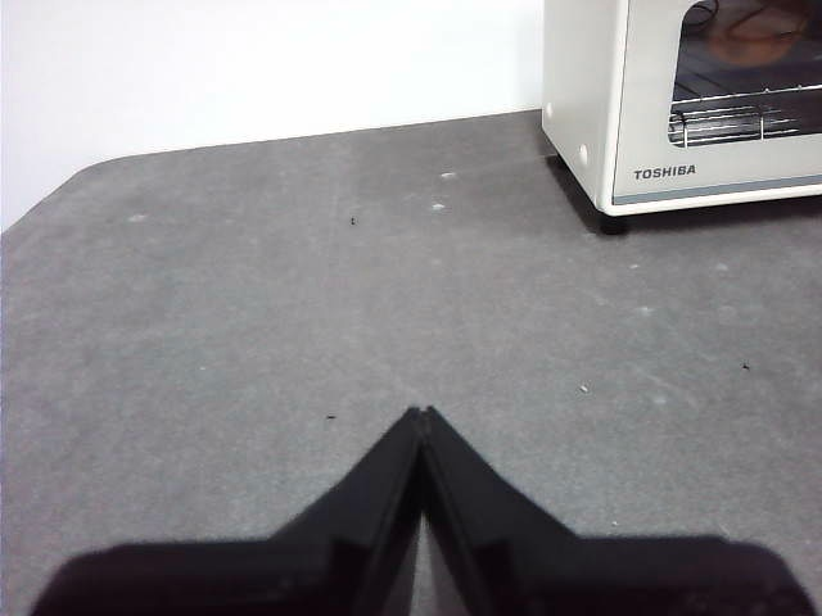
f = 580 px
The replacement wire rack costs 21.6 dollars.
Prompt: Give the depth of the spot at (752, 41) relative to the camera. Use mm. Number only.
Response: 348

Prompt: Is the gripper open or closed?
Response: The gripper is closed, with its finger tips together.

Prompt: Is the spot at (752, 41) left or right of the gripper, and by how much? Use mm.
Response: right: 196

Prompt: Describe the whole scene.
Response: A mostly empty grey surface with a few small specks and marks stretches out in front of a white background. A white Toshiba oven with a wire rack inside is partly visible at the upper right. The dark fingers of a gripper reach in from the bottom edge.

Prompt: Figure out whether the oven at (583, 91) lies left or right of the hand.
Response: right

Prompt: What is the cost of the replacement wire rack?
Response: The replacement wire rack costs 21.6 dollars.

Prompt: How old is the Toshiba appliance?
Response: Can't tell from the photo.

